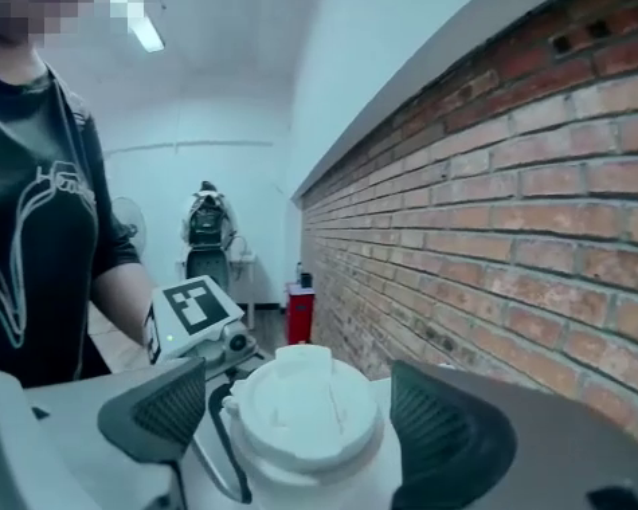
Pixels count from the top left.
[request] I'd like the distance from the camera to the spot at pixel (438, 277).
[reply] About 0.5 m.
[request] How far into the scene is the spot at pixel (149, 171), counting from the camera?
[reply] About 1.8 m.
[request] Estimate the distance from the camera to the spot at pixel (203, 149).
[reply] About 2.0 m.
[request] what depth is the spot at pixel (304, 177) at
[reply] About 1.4 m.
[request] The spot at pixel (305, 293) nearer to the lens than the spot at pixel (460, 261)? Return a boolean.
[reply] False
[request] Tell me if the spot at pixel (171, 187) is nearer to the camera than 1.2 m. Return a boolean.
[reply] False
